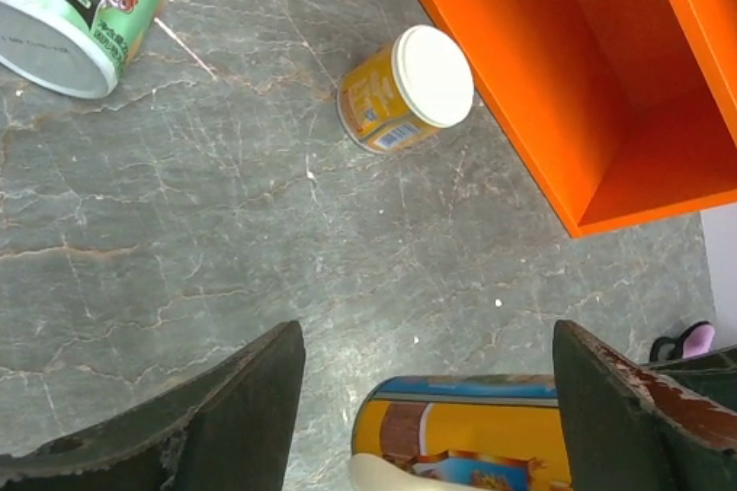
Check the distance from my fingertips to the can near (412,90). (Unit: mm) A rough figure will do. Write numbers in words. Answer: Two hundred thirty-eight millimetres.
